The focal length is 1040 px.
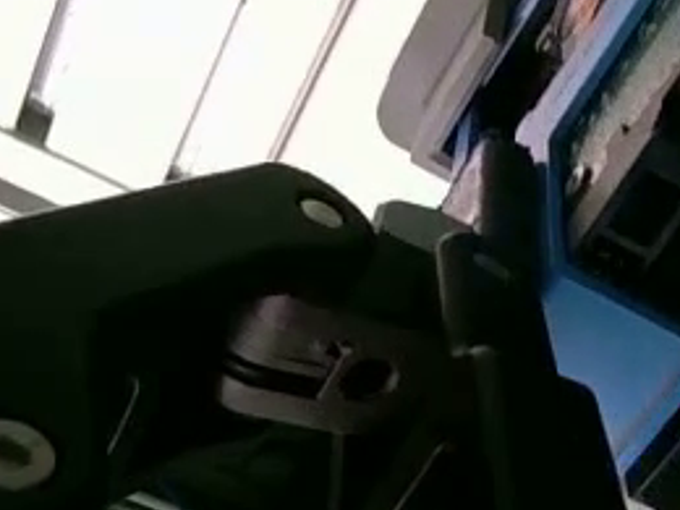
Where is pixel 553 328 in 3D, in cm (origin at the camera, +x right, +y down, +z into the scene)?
(2.4, 0.8, 11.7)

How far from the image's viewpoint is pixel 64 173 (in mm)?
296

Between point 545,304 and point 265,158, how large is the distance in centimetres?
17.9

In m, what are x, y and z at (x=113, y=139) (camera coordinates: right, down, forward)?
(-0.059, -0.030, 0.290)

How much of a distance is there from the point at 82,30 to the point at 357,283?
18.6 centimetres

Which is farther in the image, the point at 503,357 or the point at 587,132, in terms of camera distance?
the point at 587,132

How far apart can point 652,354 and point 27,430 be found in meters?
0.07

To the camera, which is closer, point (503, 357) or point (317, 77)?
point (503, 357)

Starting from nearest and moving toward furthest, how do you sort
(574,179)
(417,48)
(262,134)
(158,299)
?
1. (158,299)
2. (574,179)
3. (417,48)
4. (262,134)

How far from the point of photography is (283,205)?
111mm

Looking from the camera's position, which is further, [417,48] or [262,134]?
[262,134]

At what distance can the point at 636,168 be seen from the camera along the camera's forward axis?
0.357 ft

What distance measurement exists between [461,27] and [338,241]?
0.15 metres

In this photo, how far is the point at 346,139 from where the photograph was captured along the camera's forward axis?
0.28m

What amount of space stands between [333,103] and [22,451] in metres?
0.21

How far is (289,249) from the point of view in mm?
105

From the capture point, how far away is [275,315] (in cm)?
10.5

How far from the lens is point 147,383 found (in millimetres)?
99

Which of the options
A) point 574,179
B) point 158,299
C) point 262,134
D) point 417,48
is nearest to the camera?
point 158,299

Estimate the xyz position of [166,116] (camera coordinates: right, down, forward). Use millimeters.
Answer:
(-44, -36, 284)

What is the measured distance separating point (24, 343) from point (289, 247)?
0.098ft

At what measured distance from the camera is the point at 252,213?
0.11 m

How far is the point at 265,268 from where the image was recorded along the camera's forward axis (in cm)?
10.3
